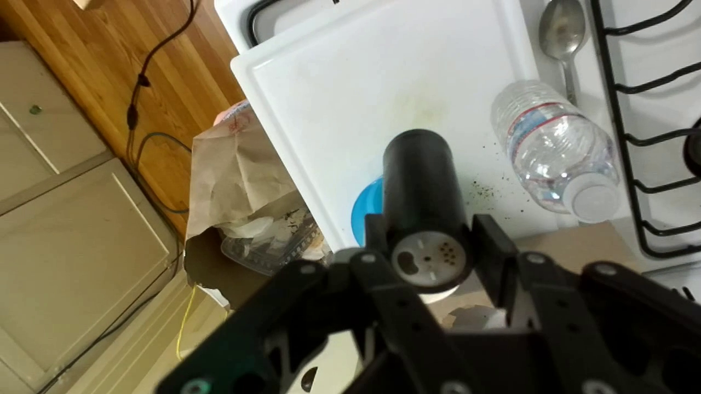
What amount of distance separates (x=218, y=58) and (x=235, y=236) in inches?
37.84

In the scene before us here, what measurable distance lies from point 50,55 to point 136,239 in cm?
78.2

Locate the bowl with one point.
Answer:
[367,210]

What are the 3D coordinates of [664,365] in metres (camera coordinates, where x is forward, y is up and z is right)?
(0.100, -0.042, 0.077)

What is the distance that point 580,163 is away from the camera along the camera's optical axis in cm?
25.0

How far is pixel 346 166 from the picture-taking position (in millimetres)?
462

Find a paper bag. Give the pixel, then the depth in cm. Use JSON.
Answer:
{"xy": [235, 169], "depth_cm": 70.8}

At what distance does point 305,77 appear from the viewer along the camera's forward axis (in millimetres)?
425

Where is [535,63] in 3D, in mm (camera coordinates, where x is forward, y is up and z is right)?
(407, 137, 183)

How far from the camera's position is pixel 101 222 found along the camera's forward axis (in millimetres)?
1546

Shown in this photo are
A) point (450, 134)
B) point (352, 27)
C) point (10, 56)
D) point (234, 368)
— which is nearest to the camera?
point (234, 368)

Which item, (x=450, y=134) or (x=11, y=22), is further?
(x=11, y=22)

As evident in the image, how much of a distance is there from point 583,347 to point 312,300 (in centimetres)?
6.5

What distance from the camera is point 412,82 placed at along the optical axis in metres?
0.408

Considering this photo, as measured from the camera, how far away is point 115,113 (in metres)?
1.626

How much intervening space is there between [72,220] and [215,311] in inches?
24.64

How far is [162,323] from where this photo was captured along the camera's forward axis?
60.39 inches

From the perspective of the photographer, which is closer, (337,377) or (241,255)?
(337,377)

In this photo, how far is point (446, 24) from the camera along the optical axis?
0.380m
